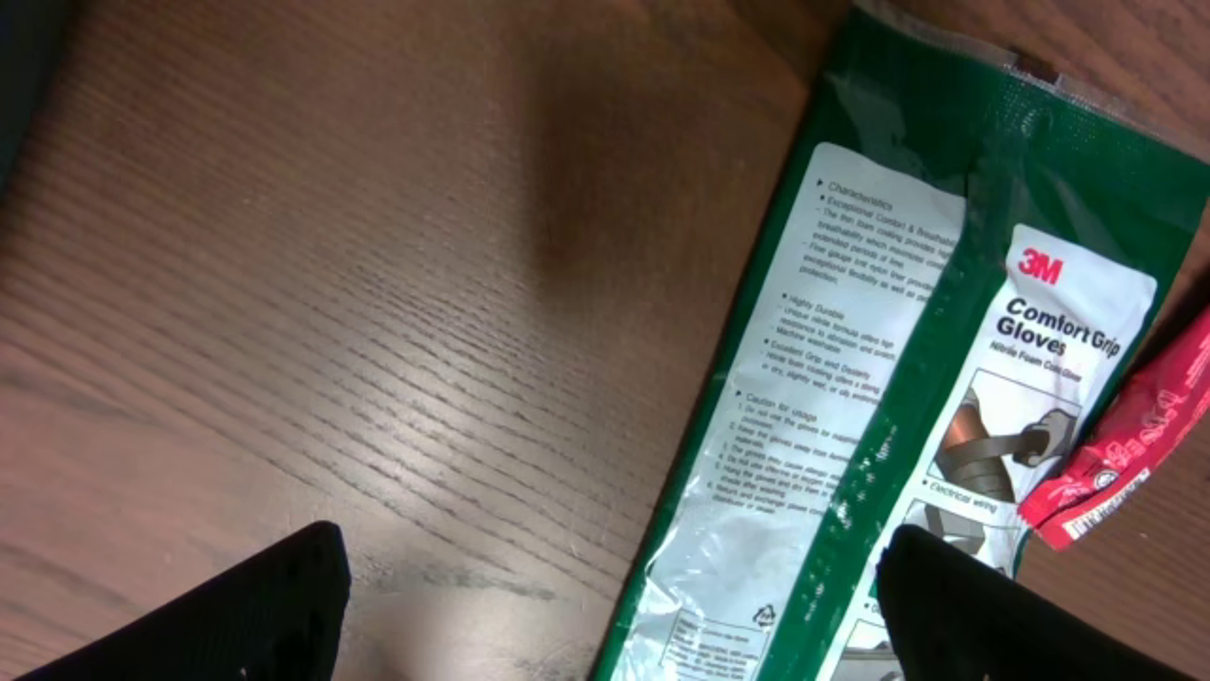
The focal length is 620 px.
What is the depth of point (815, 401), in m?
0.196
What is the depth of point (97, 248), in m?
0.185
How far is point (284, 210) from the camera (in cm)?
18.6
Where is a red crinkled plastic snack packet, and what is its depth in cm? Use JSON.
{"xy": [1158, 409], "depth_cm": 20.2}
